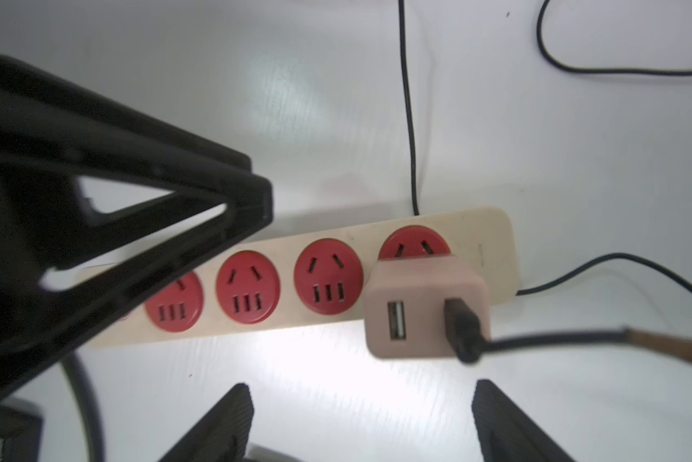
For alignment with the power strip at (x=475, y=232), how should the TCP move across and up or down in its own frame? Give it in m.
It's 0.055 m to the right and 0.031 m up.
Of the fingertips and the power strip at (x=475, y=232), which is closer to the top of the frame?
The power strip at (x=475, y=232) is closer to the top edge than the fingertips.
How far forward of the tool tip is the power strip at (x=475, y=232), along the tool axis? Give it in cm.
Around 6.0 cm forward.
